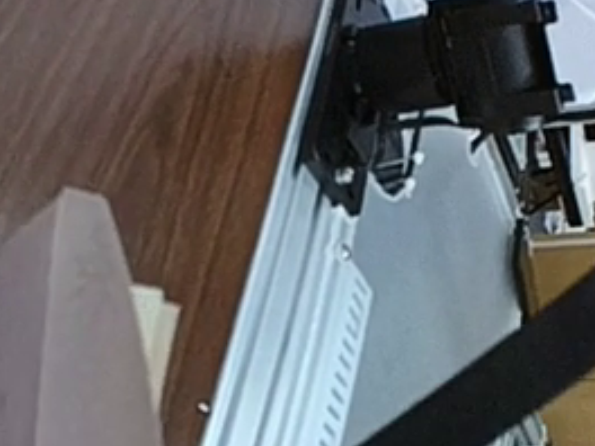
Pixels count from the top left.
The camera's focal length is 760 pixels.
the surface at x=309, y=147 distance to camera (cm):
44.6
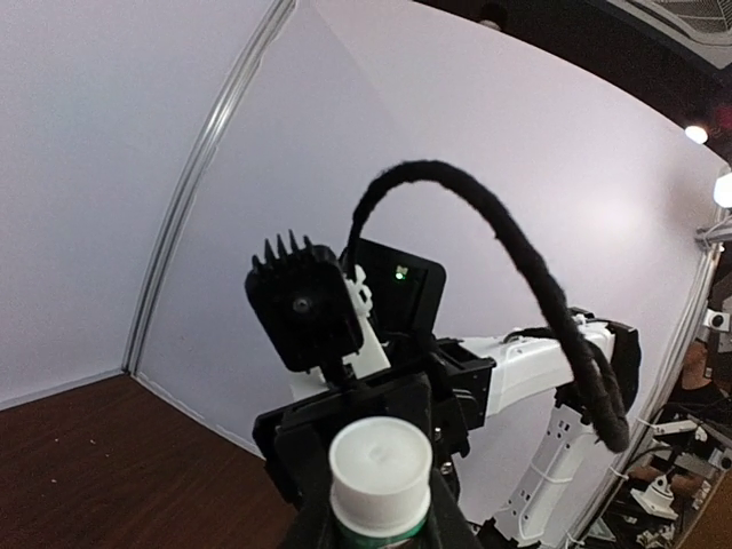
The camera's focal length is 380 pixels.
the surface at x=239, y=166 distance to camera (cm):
70.4
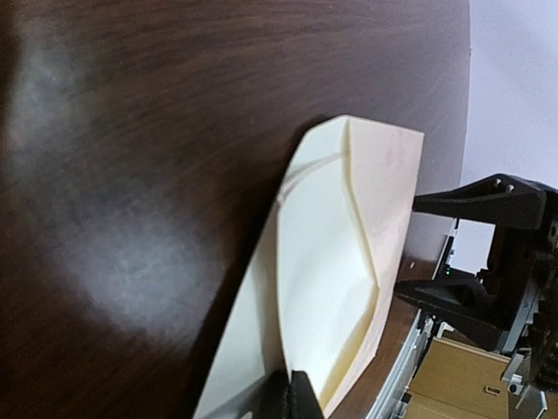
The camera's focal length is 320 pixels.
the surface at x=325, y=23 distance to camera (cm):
7.4
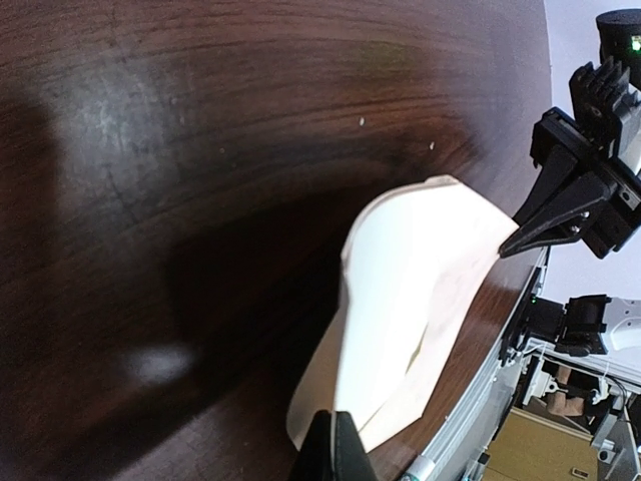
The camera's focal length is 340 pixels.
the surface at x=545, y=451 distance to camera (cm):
196.7
